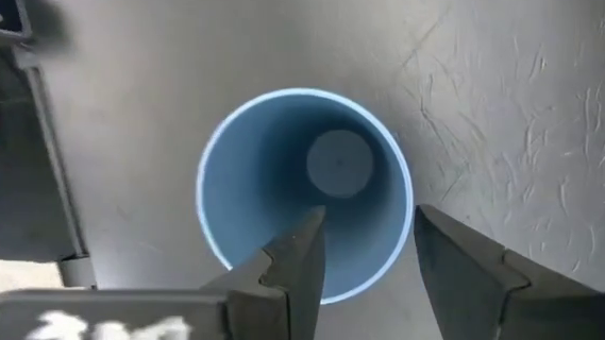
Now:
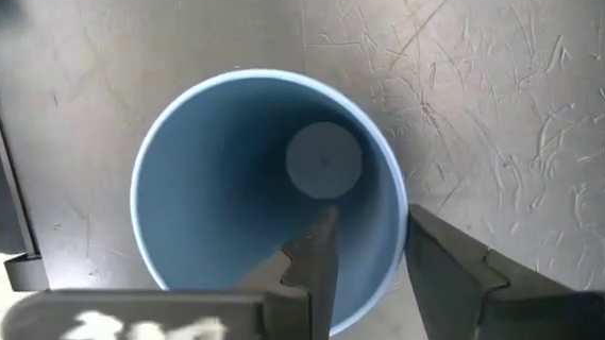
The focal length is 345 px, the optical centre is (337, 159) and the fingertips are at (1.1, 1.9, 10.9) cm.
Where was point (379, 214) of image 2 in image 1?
[388, 208]
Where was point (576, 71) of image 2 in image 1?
[555, 78]
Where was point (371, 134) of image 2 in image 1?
[381, 138]
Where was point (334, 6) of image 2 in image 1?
[342, 27]
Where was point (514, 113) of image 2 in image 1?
[502, 115]
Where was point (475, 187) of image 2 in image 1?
[472, 182]
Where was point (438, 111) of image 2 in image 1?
[436, 115]
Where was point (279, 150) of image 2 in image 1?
[300, 155]
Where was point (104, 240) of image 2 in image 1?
[147, 239]
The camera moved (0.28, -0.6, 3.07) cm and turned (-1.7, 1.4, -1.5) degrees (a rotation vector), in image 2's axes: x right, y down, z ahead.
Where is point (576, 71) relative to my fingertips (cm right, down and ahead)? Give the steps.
In image 1: (555, 78)
Lens distortion: small
Corrected for the turn = (555, 78) rotated by (1.7, -1.4, 1.5) degrees = (547, 74)
Shift in x = 547 - 576 = -29 px
Pixels from centre = 547 - 337 = 210 px
Depth = (focal length * move right - pixels from centre * move ahead) / shift = (345 * 0.28 - 210 * 3.07) / (-29) = (96.6 - 644.7) / (-29) = -548.1 / (-29) = 18.9 cm
Right of the camera: about 13.3 cm
Down from the camera: about -4.9 cm
From the fingertips = (right, down, depth) - fingertips = (13.3, -4.9, 18.9) - (1.1, 1.9, 10.9) = (12.2, -6.8, 8.0) cm
If I closed now, would that point be between the fingertips? no
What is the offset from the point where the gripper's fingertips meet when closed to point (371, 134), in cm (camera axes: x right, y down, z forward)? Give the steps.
In image 1: (381, 138)
Lens distortion: small
Corrected for the turn = (381, 138) rotated by (1.7, -1.4, 1.5) degrees = (373, 129)
Shift in y = 129 - 134 = -5 px, too small to triangulate
Depth by eye: about 9.2 cm
Right of the camera = (x - centre x) * depth / focal length = (371 - 337) * 9.2 / 345 = 0.9 cm
Down from the camera = (y - centre y) * depth / focal length = (134 - 159) * 9.2 / 345 = -0.7 cm
From the fingertips = (right, down, depth) - fingertips = (0.9, -0.7, 9.2) - (1.1, 1.9, 10.9) = (-0.2, -2.6, -1.7) cm
If I closed now, would that point be between the fingertips? no
